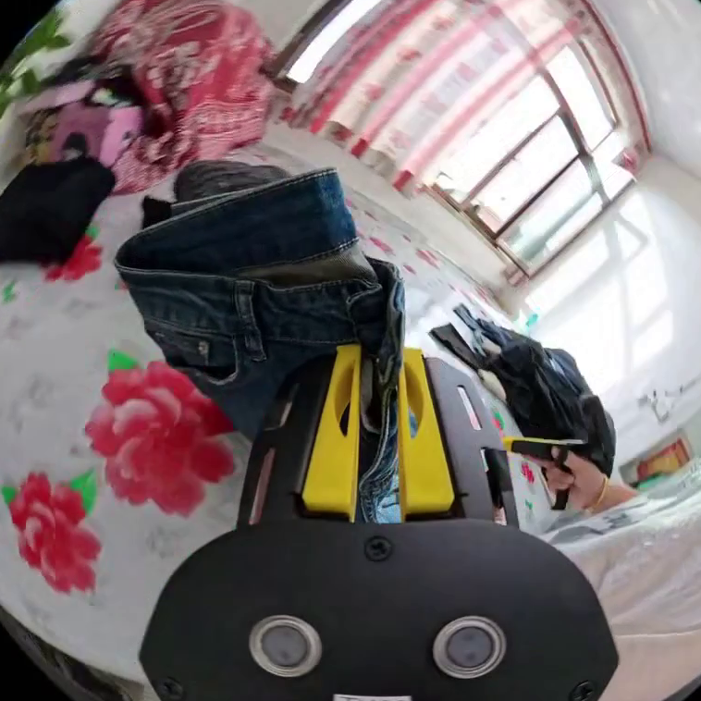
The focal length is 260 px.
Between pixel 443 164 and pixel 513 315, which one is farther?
pixel 513 315

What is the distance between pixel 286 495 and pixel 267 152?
1.653 m

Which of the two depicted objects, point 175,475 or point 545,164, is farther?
point 545,164

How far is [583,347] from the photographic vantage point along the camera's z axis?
1.599 m

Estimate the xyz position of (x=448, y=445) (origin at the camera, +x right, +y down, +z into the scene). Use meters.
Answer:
(0.030, 0.029, 0.073)

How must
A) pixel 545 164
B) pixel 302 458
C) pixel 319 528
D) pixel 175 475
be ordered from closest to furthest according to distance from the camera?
pixel 319 528 → pixel 302 458 → pixel 175 475 → pixel 545 164

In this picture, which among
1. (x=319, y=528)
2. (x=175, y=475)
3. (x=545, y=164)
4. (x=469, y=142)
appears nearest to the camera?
(x=319, y=528)

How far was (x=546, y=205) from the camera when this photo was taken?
169.7cm

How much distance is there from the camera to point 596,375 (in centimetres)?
146.5

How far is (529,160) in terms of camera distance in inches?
57.73

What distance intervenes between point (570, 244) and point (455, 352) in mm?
2051

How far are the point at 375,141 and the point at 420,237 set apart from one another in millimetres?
779

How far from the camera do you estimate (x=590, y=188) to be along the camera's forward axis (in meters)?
1.471

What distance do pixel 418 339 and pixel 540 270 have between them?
2091 millimetres

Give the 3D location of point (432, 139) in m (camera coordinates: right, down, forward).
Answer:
(0.450, -1.265, 1.189)

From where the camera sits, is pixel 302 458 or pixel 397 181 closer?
pixel 302 458

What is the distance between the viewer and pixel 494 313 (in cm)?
178.8

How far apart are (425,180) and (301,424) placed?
1.801 meters

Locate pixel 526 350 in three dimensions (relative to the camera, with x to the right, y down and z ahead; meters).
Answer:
(0.726, 0.004, 0.917)

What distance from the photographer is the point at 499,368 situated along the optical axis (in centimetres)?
90.7

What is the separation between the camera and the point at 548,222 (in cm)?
181.9

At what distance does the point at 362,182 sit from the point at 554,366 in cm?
149.7

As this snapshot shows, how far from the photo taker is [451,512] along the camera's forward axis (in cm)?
5.9
